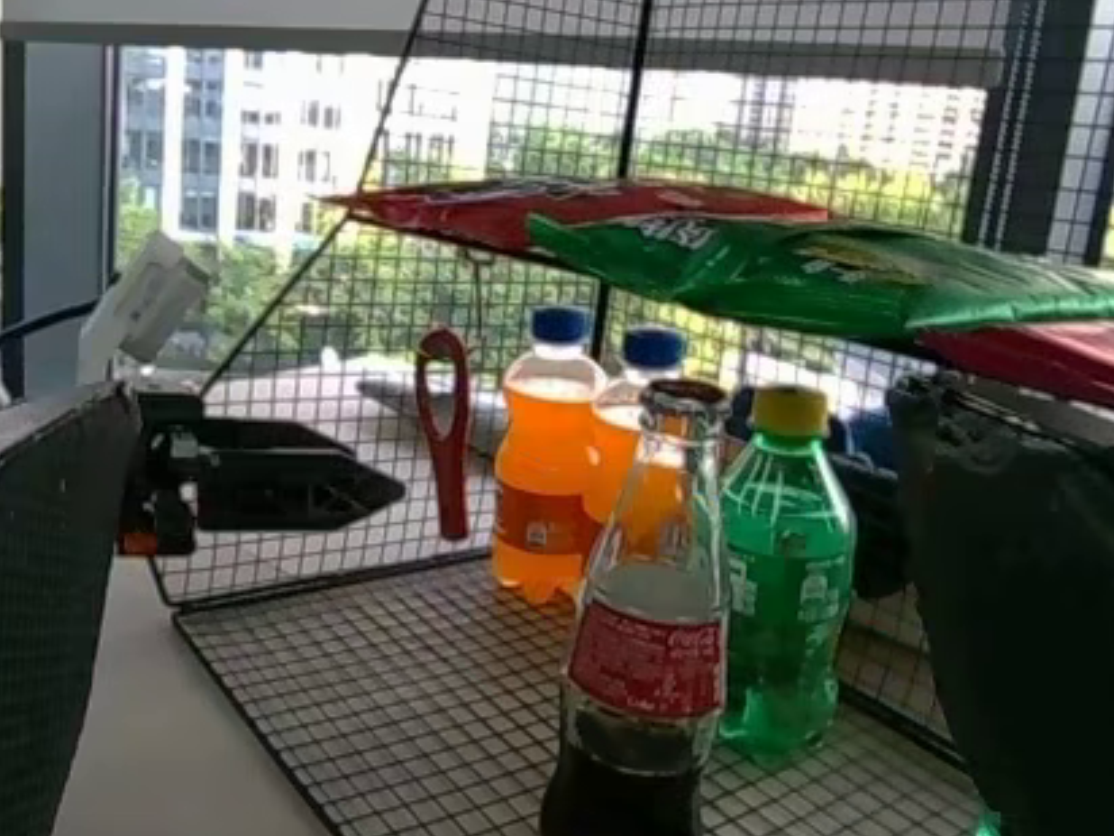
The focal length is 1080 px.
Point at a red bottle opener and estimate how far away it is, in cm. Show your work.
Location: (444, 344)
Endpoints: (443, 328), (443, 539)
Apparent size = 539 − 328 = 211 px
True size ≈ 9.3 cm
Distance from the camera = focal length × true size / apparent size = 1080 × 9.3 / 211 = 47.6 cm
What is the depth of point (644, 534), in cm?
34.0
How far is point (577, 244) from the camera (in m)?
0.338
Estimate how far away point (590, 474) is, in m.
0.508
